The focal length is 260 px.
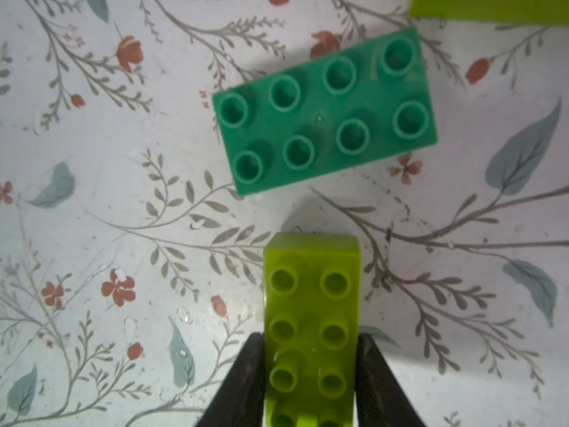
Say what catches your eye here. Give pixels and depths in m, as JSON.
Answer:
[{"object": "lime green brick", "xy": [312, 289], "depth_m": 0.084}, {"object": "dark green brick", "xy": [324, 111], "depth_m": 0.075}]

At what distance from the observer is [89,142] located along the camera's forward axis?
0.119 metres

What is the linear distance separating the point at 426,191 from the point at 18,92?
0.175 metres

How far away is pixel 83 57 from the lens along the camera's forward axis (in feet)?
0.371

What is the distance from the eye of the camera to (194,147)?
0.108 m

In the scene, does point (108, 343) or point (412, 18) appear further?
point (108, 343)

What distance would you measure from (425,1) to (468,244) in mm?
77

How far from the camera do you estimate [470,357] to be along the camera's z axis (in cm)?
9.7

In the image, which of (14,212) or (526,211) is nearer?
(526,211)

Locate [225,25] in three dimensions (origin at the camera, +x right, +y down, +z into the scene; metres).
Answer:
(-0.021, -0.066, 0.097)

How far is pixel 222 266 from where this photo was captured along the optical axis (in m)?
0.115

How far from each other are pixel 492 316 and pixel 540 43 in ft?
0.295

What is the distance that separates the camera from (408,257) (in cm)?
9.5

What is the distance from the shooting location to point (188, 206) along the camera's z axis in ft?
0.372

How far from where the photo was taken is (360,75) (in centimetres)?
7.1

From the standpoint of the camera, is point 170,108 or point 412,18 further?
point 170,108

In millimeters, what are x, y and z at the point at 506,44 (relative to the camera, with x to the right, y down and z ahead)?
(74, -52, 77)

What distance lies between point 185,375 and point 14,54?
5.90 inches
